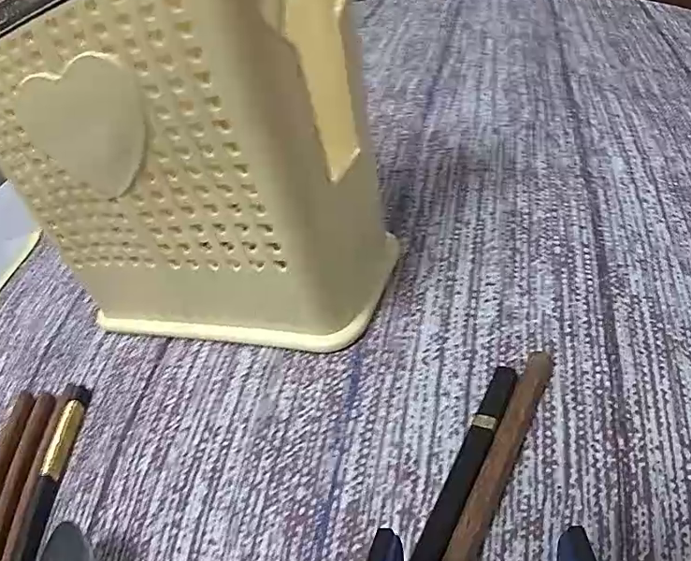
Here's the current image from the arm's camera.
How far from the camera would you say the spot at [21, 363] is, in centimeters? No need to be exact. 25 cm, roughly.
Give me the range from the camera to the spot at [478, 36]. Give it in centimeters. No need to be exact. Its depth is about 40 cm.
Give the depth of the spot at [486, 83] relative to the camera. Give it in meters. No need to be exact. Roughly 0.33 m from the viewpoint.
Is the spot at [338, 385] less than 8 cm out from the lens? no
